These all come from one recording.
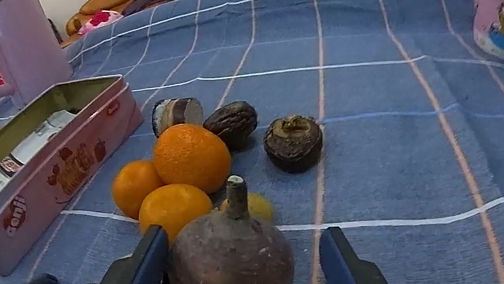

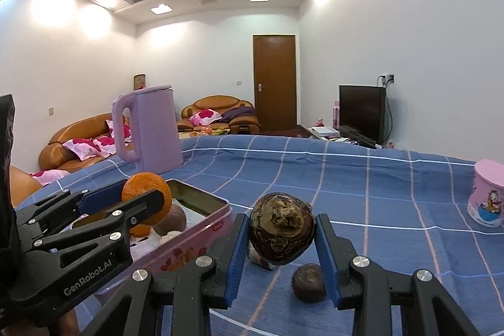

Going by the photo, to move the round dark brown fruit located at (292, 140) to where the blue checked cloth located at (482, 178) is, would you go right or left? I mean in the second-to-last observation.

right

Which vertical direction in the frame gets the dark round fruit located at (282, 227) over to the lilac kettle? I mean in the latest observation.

up

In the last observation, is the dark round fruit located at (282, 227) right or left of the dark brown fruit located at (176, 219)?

right

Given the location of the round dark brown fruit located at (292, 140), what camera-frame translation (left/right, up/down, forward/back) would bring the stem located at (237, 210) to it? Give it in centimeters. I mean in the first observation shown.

3.2 cm right, 2.8 cm up, 7.0 cm forward

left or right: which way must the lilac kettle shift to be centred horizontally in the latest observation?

right

